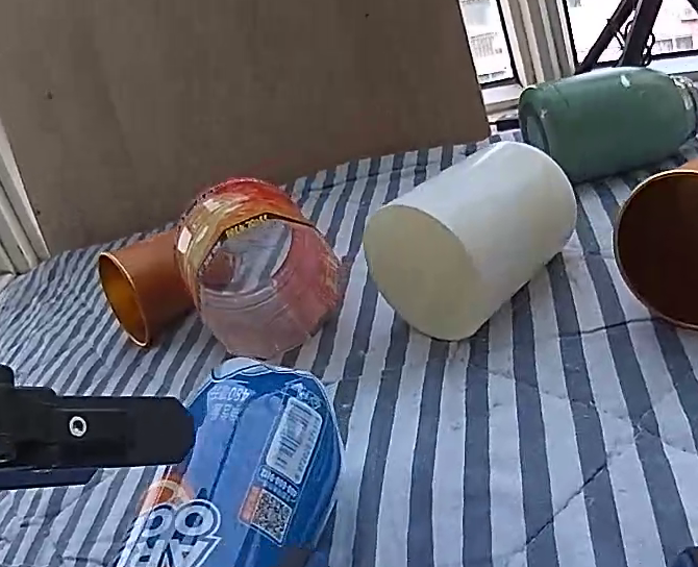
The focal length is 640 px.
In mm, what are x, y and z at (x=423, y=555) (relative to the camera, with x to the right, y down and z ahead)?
(23, 90, 199)

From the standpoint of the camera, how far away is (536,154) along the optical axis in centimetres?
31.6

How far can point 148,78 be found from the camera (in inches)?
25.26

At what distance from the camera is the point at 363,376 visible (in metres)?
0.305

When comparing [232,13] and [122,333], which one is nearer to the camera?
[122,333]

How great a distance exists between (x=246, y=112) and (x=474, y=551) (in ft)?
1.742

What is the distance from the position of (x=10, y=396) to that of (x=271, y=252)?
21.5 cm

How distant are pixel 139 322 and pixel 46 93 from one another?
15.48 inches

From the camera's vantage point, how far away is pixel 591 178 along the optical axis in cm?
40.8

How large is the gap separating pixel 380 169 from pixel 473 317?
29.7 centimetres

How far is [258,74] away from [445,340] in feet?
1.344

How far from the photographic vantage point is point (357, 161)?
0.619 meters

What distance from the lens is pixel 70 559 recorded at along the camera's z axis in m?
0.267

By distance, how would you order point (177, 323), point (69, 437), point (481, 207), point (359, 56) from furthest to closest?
point (359, 56) → point (177, 323) → point (481, 207) → point (69, 437)

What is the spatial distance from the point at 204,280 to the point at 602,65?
1.709 feet

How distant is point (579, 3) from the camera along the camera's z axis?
0.613 metres

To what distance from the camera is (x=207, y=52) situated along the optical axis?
2.026 ft

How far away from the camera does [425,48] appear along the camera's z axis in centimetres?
56.8

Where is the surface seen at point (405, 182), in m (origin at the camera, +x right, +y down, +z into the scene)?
(0.044, -0.081, 0.516)

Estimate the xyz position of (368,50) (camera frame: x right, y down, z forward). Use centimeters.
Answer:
(1.0, -22.0, 58.2)

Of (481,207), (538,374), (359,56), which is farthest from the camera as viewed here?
(359,56)

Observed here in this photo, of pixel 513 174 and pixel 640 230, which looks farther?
pixel 513 174

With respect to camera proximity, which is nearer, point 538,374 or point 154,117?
point 538,374
